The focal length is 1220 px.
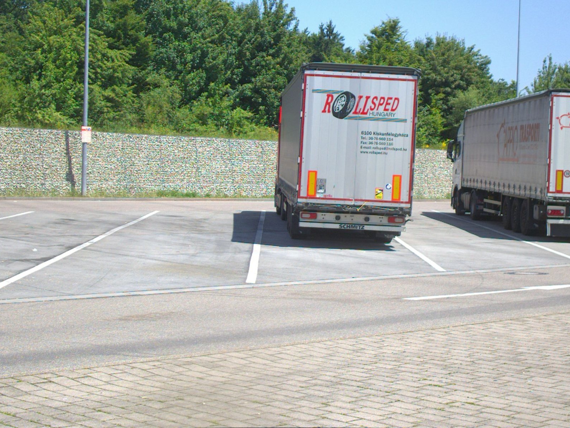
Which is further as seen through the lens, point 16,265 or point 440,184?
point 440,184

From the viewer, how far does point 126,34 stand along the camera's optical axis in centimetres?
5518

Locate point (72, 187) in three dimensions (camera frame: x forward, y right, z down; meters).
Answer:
(47.89, -8.35, -1.05)

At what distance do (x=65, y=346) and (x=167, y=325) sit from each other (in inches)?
75.4

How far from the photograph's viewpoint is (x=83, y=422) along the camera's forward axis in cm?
710

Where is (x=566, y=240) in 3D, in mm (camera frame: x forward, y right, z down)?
(32860, 7568, 723)

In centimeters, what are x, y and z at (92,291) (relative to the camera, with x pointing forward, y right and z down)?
(1697, -268, 107)

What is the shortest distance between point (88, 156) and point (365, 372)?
40540 millimetres

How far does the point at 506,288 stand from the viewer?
61.3ft

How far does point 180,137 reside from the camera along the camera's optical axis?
5217 centimetres

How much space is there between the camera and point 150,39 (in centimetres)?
5599

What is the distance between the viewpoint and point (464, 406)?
7942mm

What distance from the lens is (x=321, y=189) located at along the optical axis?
26.7m

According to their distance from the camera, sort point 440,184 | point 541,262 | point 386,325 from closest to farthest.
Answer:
point 386,325
point 541,262
point 440,184

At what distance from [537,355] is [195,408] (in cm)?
379

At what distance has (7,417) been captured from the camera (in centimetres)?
720

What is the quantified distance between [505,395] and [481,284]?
439 inches

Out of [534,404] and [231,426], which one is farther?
[534,404]

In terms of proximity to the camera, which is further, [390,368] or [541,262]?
[541,262]

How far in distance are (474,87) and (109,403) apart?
6591 cm

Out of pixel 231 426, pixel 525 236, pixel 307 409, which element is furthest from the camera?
pixel 525 236

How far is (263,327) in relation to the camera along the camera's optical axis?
12.9m

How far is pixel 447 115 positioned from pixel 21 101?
28.5 m
